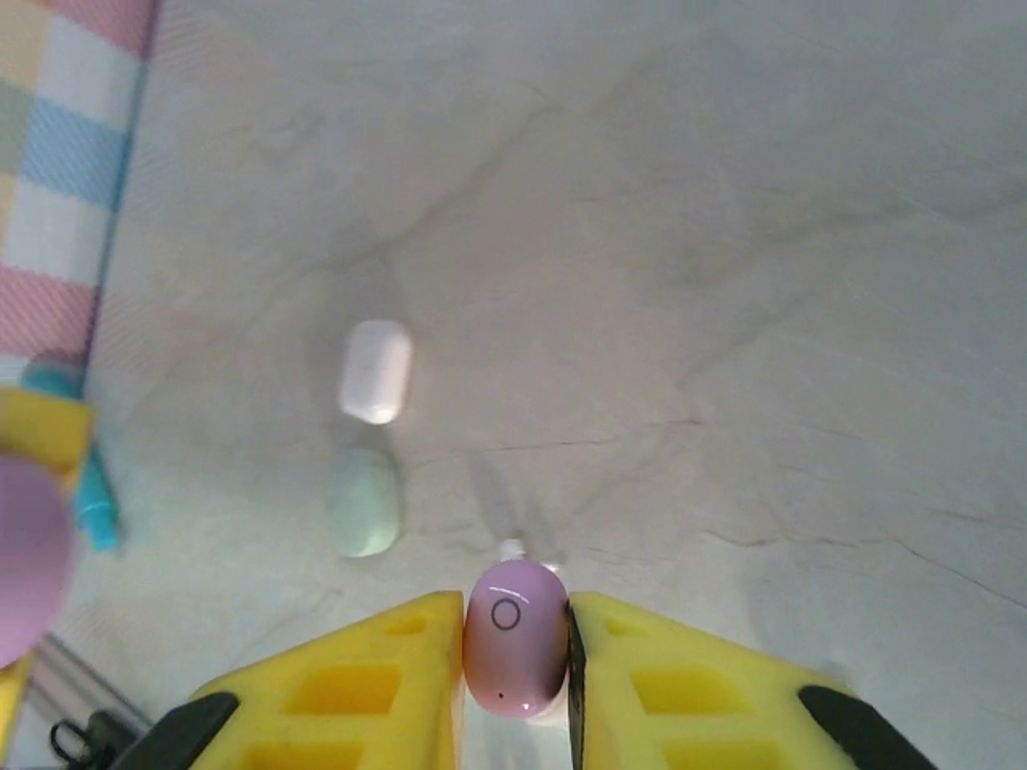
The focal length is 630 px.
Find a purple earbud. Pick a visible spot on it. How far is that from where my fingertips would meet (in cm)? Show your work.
Where the fingertips would meet: at (516, 624), depth ≈ 9.3 cm
Purple earbud: at (515, 626), depth ≈ 8.5 cm
Forward = object depth - fingertip depth = 8.5 - 9.3 = -0.8 cm
Right of the fingertips ≈ 0.0 cm
Down from the fingertips ≈ -0.3 cm
Total distance = √(forward² + right² + down²) = √((-0.8)² + 0.0² + (-0.3)²) = 0.9 cm
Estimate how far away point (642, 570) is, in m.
0.270
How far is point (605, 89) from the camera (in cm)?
31.5
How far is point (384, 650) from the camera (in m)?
0.072
